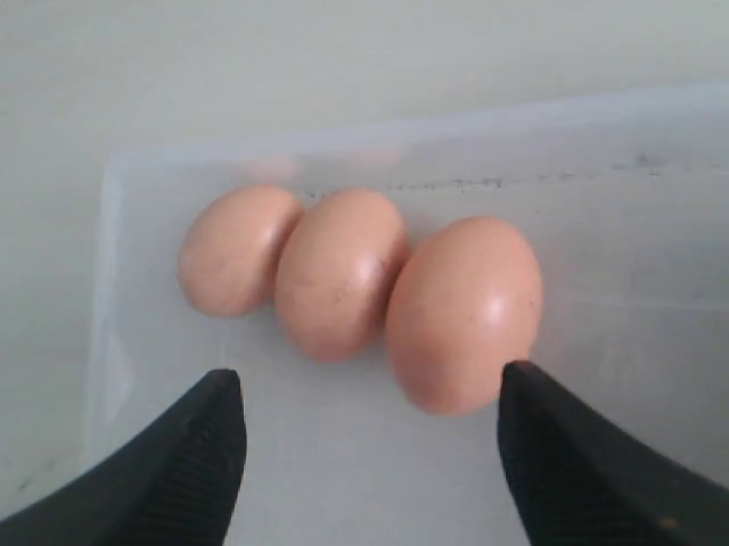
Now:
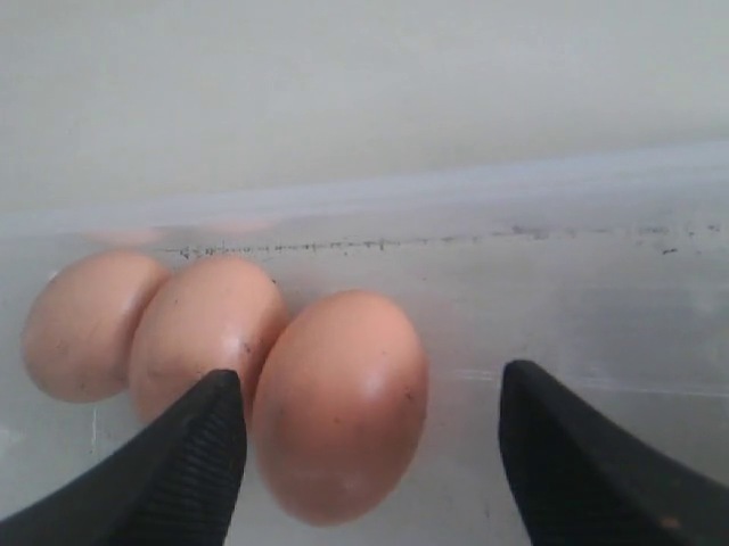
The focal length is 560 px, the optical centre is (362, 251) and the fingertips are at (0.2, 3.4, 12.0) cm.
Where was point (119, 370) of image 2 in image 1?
[263, 289]
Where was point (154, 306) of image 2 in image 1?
[302, 230]
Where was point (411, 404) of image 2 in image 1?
[533, 310]
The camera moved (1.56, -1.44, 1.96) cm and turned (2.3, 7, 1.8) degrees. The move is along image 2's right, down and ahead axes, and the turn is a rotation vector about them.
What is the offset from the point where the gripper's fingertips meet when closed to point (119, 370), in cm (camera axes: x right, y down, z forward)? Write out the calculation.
Match in image 1: (263, 289)
Lens distortion: small
Without the rotation = (263, 289) rotated by (-2.3, -7, -1.8) degrees = (192, 317)
Disparity in x = 192 - 119 = 73 px
Pixels from centre = 192 - 362 = -170 px
Depth = (focal length × move right - pixels from centre × move ahead) / disparity = (560 × 1.56 - (-170) × 1.96) / 73 = (873.6 - (-333.2)) / 73 = 1206.8 / 73 = 16.5 cm
Right of the camera = (x - centre x) × depth / focal length = (119 - 362) × 16.5 / 560 = -7.2 cm
Down from the camera = (y - centre y) × depth / focal length = (370 - 251) × 16.5 / 560 = 3.5 cm
Offset = (right, down, depth) - fingertips = (-7.2, 3.5, 16.5) - (0.2, 3.4, 12.0) = (-7.4, 0.1, 4.5) cm
Between the fingers? no
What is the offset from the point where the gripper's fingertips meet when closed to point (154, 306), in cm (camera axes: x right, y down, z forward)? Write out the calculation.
Match in image 1: (302, 230)
Lens distortion: small
Without the rotation = (302, 230) rotated by (-2.3, -7, -1.8) degrees = (231, 255)
Disparity in x = 231 - 154 = 77 px
Pixels from centre = 231 - 362 = -131 px
Depth = (focal length × move right - pixels from centre × move ahead) / disparity = (560 × 1.56 - (-131) × 1.96) / 77 = (873.6 - (-256.76)) / 77 = 1130.36 / 77 = 14.7 cm
Right of the camera = (x - centre x) × depth / focal length = (154 - 362) × 14.7 / 560 = -5.5 cm
Down from the camera = (y - centre y) × depth / focal length = (306 - 251) × 14.7 / 560 = 1.4 cm
Offset = (right, down, depth) - fingertips = (-5.5, 1.4, 14.7) - (0.2, 3.4, 12.0) = (-5.7, -2.0, 2.7) cm
Between the fingers? no
